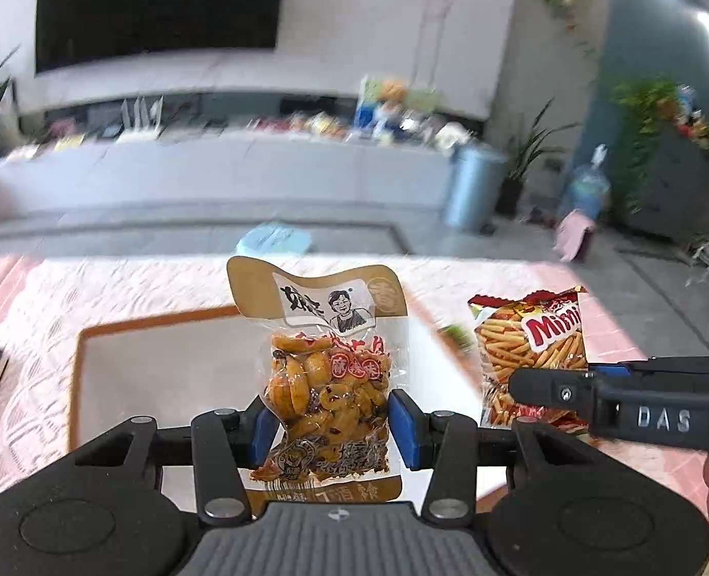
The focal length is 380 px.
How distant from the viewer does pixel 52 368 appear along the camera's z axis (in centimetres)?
34.1

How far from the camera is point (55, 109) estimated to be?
1.35 meters

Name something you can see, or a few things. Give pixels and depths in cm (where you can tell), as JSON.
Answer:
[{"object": "clear bean snack packet", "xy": [326, 374]}, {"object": "orange-rimmed open box", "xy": [153, 374], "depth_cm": 30.7}, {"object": "Mimi bag", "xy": [531, 344], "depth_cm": 18.1}]

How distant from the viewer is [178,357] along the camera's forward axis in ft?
1.01

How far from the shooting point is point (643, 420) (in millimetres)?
97

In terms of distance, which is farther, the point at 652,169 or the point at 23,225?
the point at 652,169

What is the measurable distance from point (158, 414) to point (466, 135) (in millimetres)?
1836

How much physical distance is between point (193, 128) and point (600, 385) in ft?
6.12

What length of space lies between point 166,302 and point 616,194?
2.93 metres

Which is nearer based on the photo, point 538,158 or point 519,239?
point 519,239

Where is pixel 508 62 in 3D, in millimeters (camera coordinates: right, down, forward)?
(869, -1270, 1743)

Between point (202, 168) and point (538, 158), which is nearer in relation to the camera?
point (202, 168)

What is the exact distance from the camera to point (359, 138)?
1700mm

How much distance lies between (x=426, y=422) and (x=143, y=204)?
5.949 feet

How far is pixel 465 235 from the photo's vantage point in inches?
68.90

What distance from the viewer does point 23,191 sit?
1304 mm

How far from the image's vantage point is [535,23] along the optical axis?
5.255ft

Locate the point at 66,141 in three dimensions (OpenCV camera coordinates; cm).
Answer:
(-140.1, -75.0, 138.3)
